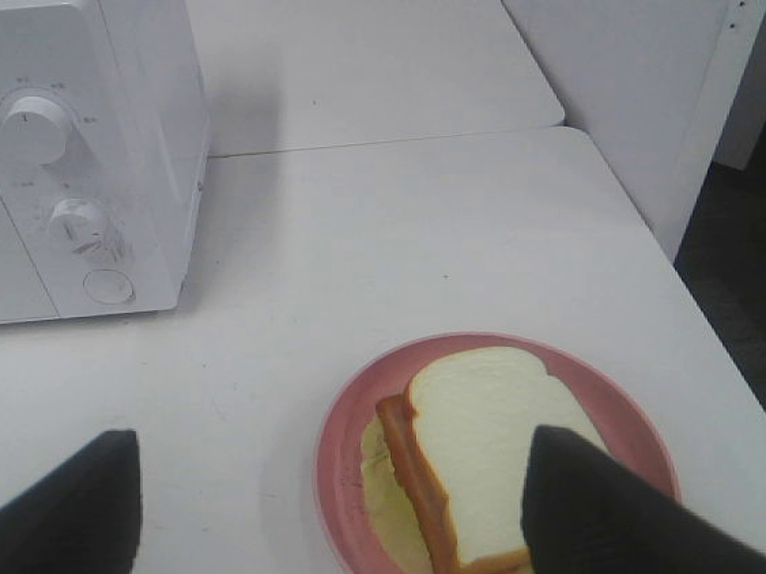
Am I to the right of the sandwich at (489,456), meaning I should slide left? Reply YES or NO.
NO.

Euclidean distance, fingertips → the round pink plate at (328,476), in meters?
Straight-line range from the fingertips to the round pink plate at (328,476): 0.308 meters.

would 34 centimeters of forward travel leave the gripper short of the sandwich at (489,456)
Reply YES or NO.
NO.

